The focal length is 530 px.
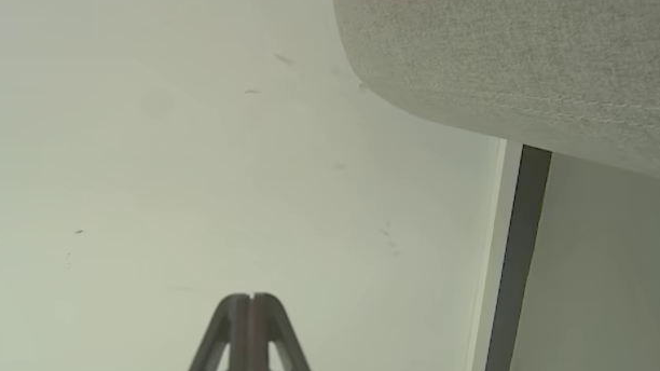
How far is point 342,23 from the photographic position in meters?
0.447

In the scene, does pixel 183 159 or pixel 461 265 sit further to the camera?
pixel 461 265

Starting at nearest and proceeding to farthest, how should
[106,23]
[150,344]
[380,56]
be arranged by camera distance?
[380,56]
[106,23]
[150,344]

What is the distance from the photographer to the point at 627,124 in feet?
0.670

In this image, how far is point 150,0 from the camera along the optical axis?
22.34 inches

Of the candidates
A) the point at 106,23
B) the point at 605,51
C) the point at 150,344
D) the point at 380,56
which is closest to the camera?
the point at 605,51

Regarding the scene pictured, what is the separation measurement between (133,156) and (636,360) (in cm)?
60.6

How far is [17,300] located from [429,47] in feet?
1.863

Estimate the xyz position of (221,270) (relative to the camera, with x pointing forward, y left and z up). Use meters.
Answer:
(0.653, 0.139, -0.107)

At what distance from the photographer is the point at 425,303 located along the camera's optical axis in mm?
732

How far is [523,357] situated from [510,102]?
1.966 ft

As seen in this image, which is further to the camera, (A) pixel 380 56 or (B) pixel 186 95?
(B) pixel 186 95

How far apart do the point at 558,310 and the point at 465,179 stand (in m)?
0.211

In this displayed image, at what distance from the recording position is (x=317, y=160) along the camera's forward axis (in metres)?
0.650

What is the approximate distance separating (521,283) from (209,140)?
470 mm

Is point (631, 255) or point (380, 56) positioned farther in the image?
point (631, 255)

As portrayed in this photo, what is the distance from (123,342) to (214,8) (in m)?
0.421

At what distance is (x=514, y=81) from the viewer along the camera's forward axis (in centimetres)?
24.9

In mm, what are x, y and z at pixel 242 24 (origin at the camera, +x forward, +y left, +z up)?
(595, 96, 169)

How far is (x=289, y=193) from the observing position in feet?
2.137

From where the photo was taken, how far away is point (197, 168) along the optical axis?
619 mm

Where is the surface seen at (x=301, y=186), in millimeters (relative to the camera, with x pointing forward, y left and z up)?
(652, 36, -2)

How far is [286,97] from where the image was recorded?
624mm
